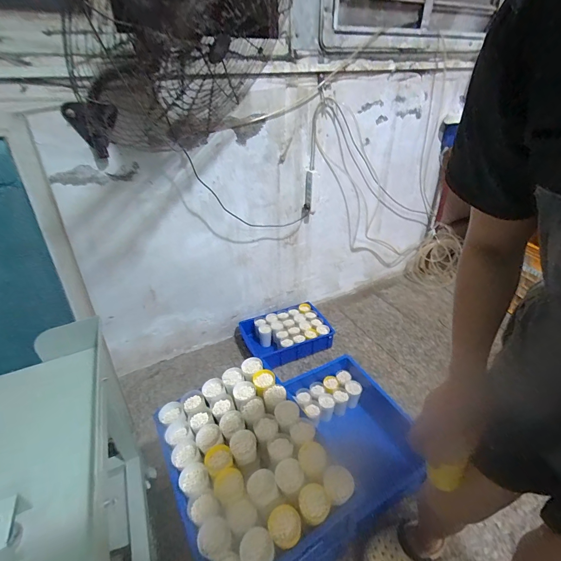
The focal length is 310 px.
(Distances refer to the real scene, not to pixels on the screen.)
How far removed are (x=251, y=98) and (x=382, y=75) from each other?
60.2 cm

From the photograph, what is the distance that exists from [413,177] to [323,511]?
1573mm

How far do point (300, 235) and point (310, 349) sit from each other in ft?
1.776

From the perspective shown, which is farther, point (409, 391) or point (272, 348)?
point (272, 348)

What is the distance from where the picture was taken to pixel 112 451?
895 millimetres

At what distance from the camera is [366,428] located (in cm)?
106.4

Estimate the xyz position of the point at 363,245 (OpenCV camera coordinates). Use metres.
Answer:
(0.451, -0.191, 1.663)

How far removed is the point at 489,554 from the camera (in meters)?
0.824

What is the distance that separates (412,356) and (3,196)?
1.599 m

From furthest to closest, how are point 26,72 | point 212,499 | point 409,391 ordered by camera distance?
point 409,391
point 26,72
point 212,499

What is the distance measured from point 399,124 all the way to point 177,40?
1152 mm

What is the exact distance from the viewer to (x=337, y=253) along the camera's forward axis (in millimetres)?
1621

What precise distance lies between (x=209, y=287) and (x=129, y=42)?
2.986 ft

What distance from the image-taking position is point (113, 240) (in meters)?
1.068

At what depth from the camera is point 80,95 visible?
2.723ft

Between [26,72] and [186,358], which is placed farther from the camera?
[186,358]

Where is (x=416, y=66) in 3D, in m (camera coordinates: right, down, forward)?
(0.574, -0.903, 1.290)

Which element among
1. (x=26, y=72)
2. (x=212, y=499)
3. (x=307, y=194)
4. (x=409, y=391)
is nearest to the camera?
(x=212, y=499)

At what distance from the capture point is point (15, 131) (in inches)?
29.04

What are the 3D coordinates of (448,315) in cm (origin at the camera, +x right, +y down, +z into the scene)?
(90.4, 18.6, 164.1)

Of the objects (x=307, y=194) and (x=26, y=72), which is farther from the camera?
(x=307, y=194)

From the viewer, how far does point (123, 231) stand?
1072 mm

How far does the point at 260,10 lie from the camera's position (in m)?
0.706
